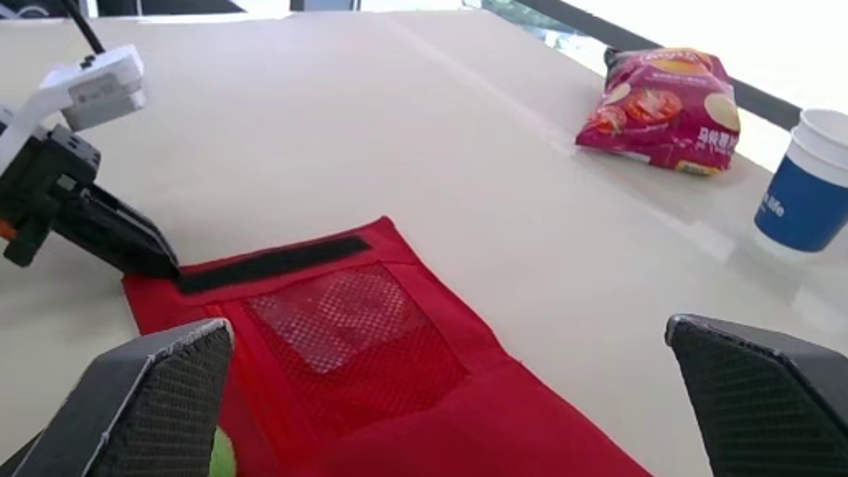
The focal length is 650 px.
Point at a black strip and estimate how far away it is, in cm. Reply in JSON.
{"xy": [291, 259], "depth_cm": 41.0}
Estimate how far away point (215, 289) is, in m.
0.381
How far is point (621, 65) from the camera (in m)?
0.649
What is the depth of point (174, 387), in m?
0.080
